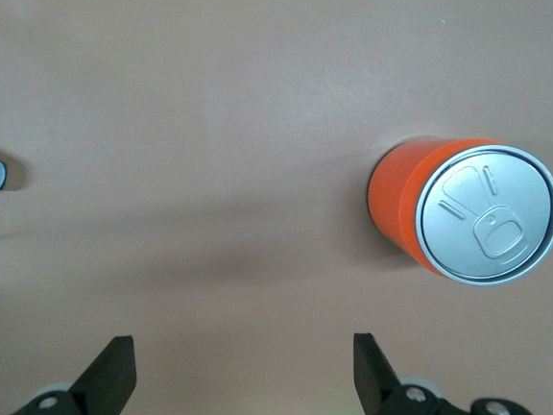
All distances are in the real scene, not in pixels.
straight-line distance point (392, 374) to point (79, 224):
65.7 centimetres
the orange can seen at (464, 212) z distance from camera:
42.9 centimetres
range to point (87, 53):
59.6 centimetres
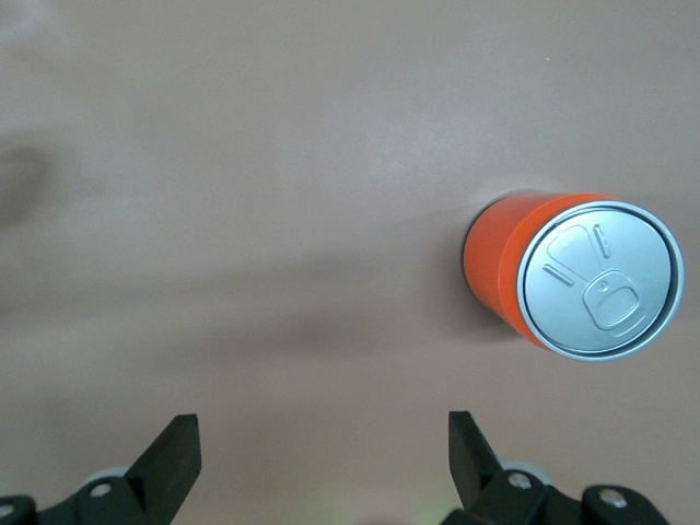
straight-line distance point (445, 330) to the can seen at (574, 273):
25.9 centimetres
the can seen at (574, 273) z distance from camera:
42.3 centimetres
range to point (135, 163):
62.1 centimetres
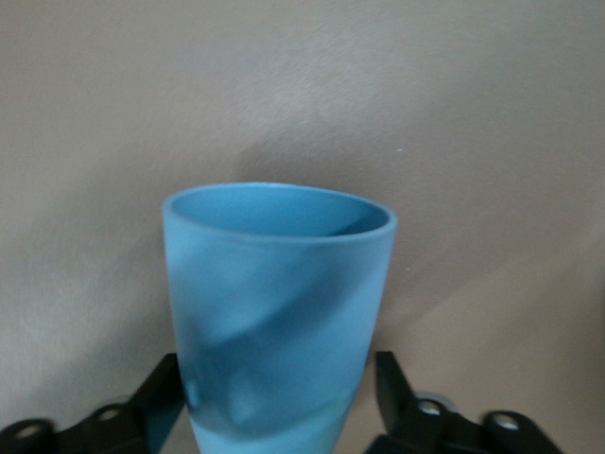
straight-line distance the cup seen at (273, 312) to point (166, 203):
6.0 centimetres
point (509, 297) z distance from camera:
18.8 centimetres
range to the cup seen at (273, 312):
10.9 centimetres
